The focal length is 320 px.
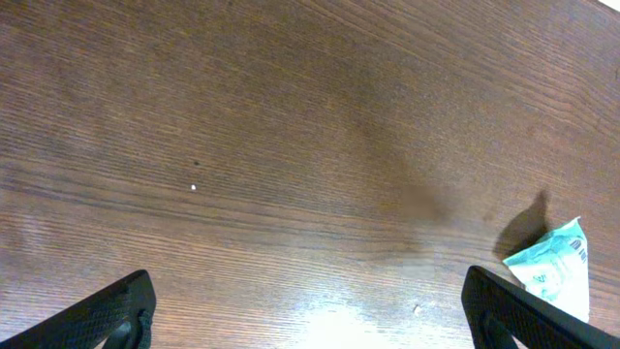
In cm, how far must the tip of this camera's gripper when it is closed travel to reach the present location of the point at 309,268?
15.7

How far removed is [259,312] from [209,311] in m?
0.04

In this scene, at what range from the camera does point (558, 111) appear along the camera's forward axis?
0.30 meters

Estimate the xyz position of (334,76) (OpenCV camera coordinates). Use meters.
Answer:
(0.018, -0.073, 0.231)

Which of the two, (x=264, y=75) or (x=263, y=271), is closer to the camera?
(x=264, y=75)

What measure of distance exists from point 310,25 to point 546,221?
0.30 metres

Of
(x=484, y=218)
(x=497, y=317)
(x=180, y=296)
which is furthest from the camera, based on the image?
(x=484, y=218)

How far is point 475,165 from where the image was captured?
28.1 cm

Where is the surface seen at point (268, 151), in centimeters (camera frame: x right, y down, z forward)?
(-3.0, -1.7, 22.5)

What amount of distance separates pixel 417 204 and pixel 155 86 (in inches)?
8.55

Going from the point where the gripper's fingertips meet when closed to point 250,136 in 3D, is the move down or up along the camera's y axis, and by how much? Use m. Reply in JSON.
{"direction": "up", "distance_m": 0.061}

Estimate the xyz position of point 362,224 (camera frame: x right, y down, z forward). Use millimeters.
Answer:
(42, 40, 256)

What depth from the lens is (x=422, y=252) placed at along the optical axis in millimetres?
278

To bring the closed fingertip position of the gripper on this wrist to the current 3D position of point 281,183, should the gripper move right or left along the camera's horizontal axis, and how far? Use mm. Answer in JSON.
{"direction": "left", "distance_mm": 20}

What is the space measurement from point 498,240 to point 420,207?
9.9 centimetres

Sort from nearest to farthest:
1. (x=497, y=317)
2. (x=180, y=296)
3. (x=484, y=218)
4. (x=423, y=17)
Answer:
(x=497, y=317) < (x=180, y=296) < (x=423, y=17) < (x=484, y=218)

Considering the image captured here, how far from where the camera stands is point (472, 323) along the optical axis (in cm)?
9.1

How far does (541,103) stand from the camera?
29.4cm

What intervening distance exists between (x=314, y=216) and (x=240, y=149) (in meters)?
0.07

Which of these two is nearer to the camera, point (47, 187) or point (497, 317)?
point (497, 317)

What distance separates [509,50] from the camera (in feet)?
0.90

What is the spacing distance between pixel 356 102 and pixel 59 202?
0.680ft

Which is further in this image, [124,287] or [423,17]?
[423,17]

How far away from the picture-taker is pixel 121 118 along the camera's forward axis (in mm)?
195

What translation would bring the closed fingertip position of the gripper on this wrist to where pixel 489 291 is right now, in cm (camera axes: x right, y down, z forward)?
(4.9, -0.3, -1.2)

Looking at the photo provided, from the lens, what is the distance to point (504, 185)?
11.61 inches

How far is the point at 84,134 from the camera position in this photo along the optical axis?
0.19 metres
